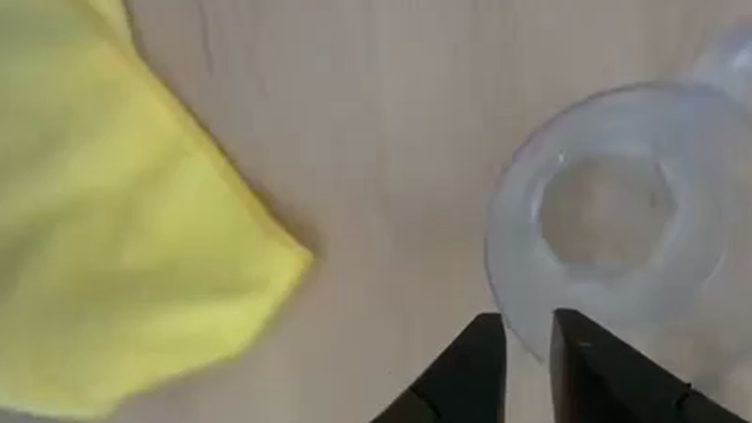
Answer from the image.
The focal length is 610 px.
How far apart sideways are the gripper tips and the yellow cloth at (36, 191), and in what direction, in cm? Left by 16.1 centimetres.
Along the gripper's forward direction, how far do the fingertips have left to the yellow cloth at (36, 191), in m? 0.113 metres.
